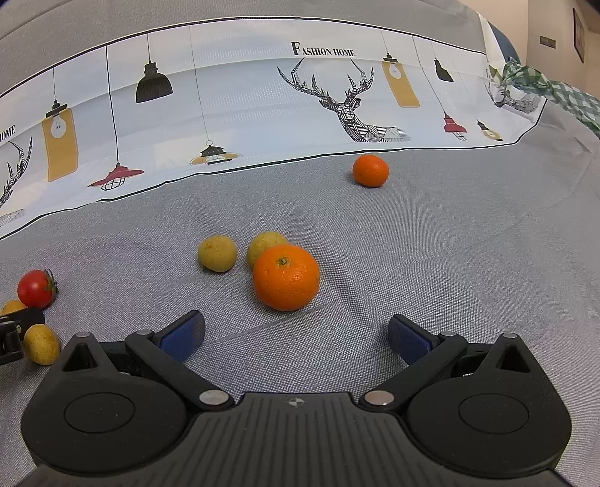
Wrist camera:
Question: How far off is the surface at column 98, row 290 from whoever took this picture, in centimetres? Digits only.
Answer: 16

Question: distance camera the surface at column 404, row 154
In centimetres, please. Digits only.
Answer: 37

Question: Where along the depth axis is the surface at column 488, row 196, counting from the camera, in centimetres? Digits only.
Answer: 28

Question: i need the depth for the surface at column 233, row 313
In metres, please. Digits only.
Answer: 0.15

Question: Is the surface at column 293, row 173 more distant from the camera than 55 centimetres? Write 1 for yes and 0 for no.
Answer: 0

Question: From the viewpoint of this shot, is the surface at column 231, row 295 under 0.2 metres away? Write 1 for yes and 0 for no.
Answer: 1

